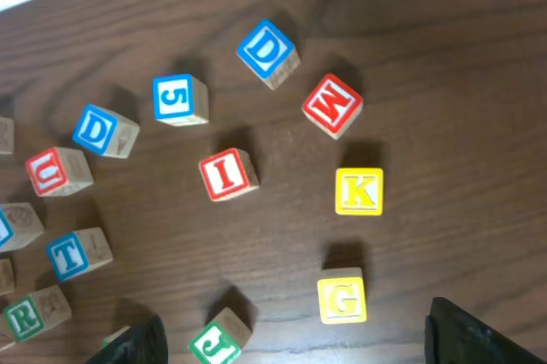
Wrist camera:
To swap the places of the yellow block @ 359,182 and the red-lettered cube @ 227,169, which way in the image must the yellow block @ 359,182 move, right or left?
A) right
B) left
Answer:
B)
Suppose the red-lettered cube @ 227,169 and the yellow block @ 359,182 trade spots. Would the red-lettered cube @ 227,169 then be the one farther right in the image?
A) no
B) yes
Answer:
B)
